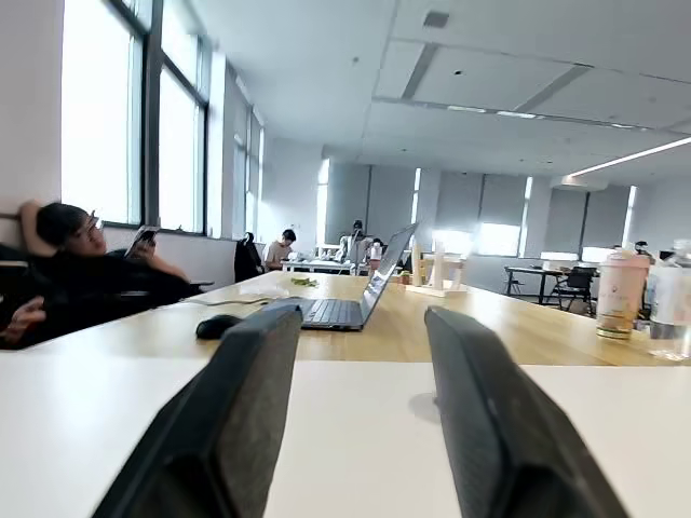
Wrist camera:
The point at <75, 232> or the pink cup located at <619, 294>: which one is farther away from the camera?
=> the point at <75, 232>
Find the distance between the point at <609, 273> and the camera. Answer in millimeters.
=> 628 mm
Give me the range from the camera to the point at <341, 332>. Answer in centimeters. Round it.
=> 50 cm
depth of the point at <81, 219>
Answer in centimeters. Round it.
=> 102 cm
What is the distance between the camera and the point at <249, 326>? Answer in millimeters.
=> 75 mm
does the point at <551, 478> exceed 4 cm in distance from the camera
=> yes
